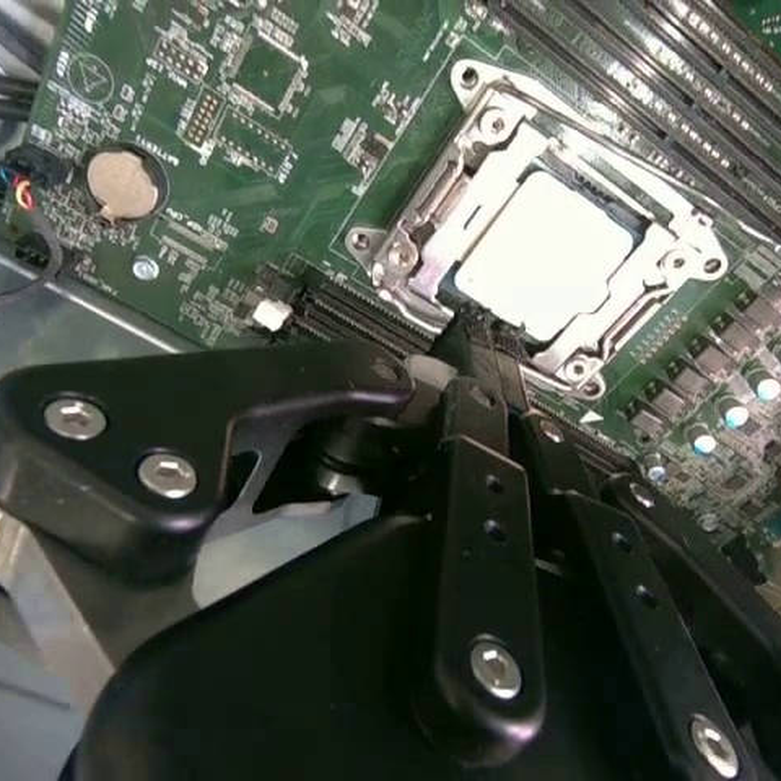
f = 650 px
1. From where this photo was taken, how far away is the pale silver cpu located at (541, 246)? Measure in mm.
189 mm
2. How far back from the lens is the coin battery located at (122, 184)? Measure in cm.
18.4 cm
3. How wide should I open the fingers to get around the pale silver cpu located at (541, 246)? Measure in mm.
43 mm
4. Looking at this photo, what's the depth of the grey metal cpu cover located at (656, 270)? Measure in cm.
19.9 cm
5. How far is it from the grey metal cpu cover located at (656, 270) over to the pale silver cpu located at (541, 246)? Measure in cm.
3.9 cm
